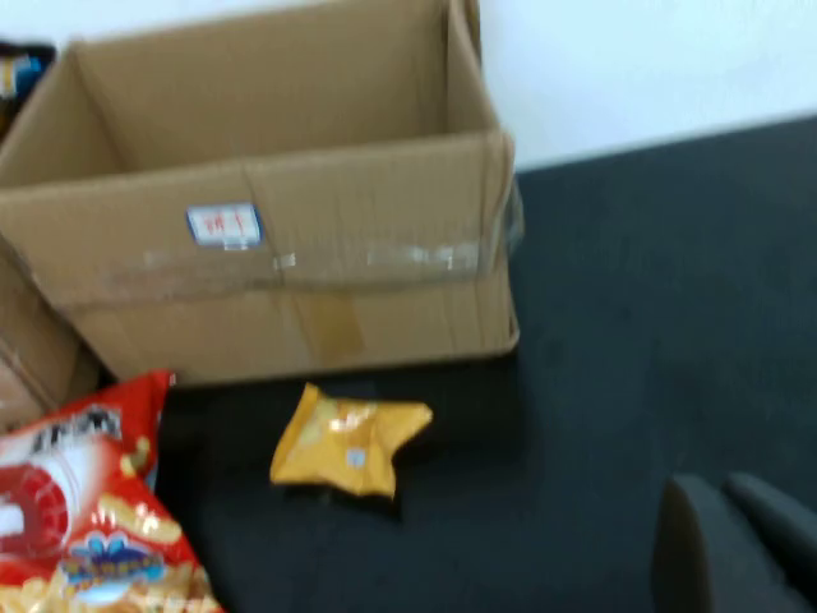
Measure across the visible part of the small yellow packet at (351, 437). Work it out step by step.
Real span ≈ 5.7 cm
Edges: (343, 489), (358, 401)
Span in the image = √((358 − 343)² + (489 − 401)²) = 89 px
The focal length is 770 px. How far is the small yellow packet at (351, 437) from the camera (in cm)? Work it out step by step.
Depth = focal length × real span / span in the image = 770 × 5.7 / 89 = 49.3 cm
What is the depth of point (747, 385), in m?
0.491
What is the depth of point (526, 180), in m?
0.659
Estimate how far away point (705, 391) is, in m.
0.492
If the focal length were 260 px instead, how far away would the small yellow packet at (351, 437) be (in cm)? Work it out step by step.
Depth = focal length × real span / span in the image = 260 × 5.7 / 89 = 16.7 cm
